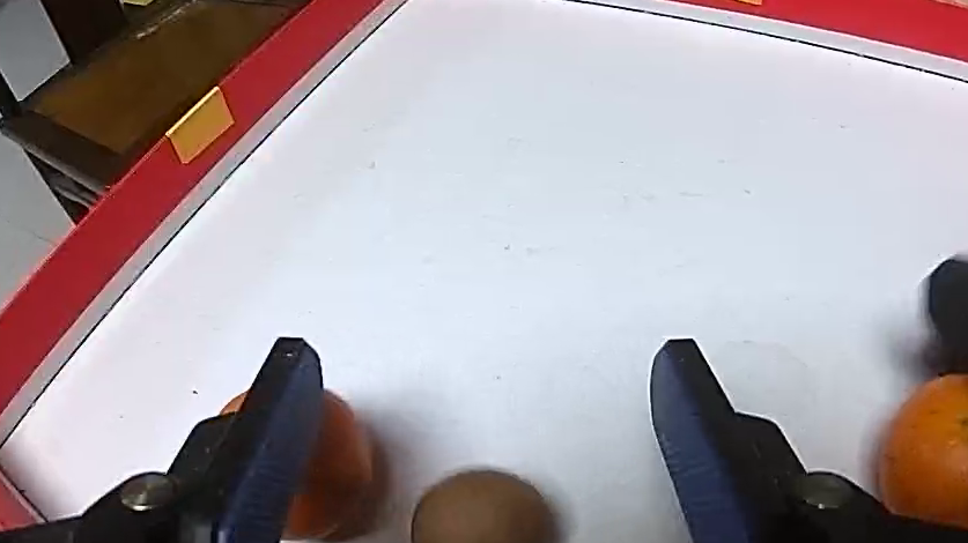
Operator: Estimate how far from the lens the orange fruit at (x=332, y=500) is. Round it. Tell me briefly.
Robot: About 0.12 meters from the camera.
